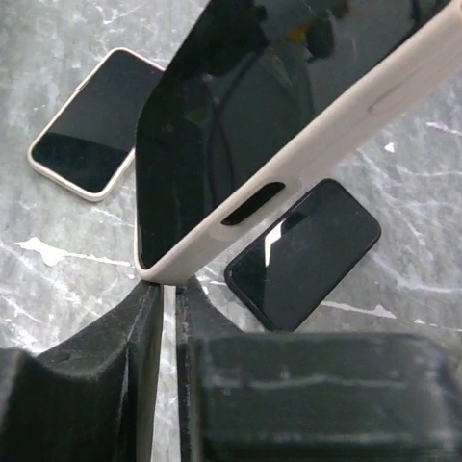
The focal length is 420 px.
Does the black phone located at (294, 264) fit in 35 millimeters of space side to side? no
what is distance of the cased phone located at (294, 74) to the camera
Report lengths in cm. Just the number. 8.3
